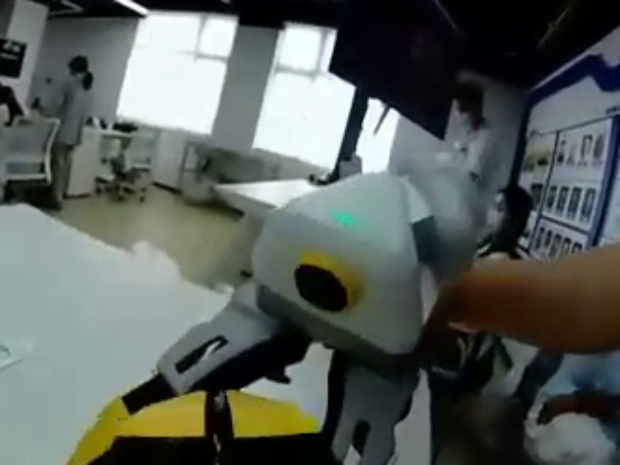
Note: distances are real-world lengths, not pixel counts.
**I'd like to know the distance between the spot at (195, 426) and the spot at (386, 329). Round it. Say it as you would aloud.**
Eight centimetres.

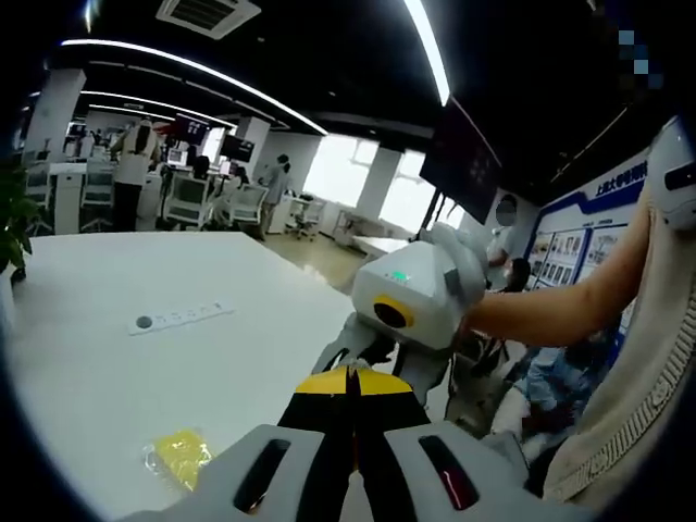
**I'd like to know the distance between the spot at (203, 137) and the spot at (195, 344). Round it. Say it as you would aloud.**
Three hundred forty centimetres.

